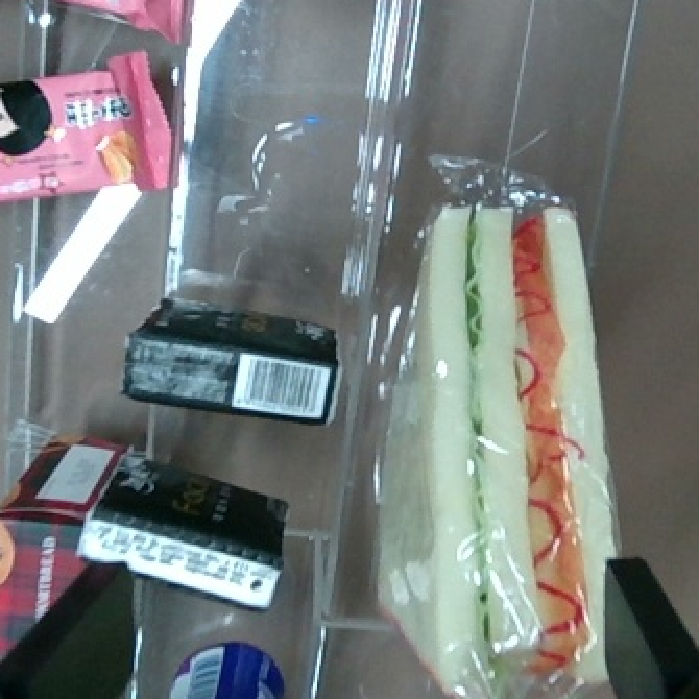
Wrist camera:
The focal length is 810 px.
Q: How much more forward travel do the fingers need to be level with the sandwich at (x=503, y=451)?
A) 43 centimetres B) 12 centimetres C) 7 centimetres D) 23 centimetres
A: C
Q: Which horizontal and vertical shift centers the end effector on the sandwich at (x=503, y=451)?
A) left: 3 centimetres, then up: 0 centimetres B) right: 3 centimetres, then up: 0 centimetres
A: B
